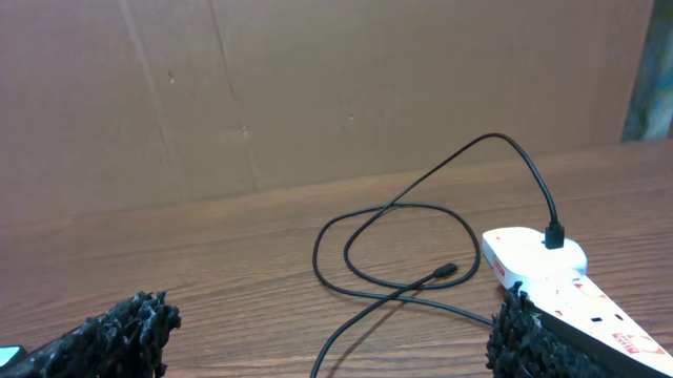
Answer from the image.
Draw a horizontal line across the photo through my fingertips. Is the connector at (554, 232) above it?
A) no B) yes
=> B
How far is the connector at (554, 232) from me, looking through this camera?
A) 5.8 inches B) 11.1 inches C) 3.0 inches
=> B
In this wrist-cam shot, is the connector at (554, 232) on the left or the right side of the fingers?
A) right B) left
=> A
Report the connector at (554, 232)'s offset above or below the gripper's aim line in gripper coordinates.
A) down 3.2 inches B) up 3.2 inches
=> A
